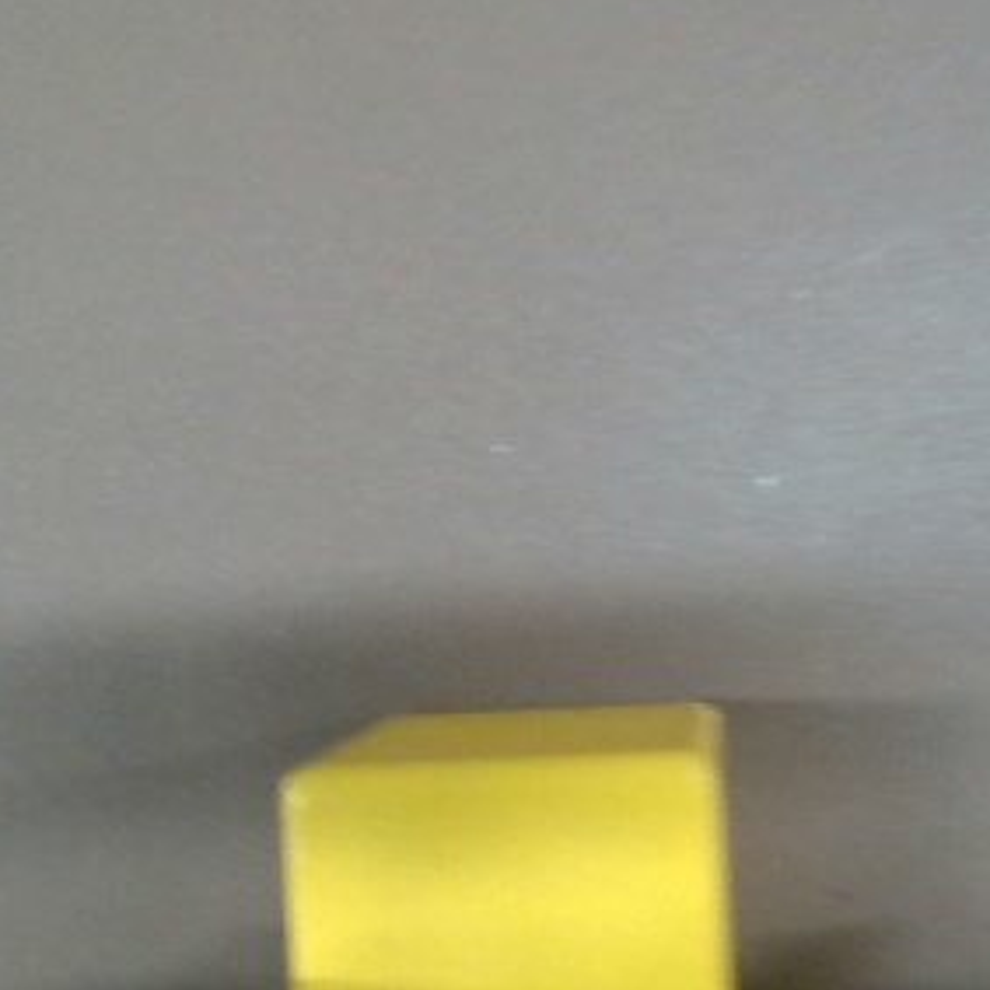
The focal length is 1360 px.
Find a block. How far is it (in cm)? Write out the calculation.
Position in the image: (505, 953)
Endpoints: (288, 962), (732, 942)
Apparent span = √((732 − 288)² + (962 − 942)²) = 444 px
Physical span ≈ 5.2 cm
Depth = focal length × physical span ÷ apparent span = 1360 × 5.2 ÷ 444 = 15.9 cm
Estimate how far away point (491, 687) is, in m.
0.198
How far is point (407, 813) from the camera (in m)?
0.156
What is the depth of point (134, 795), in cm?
20.0
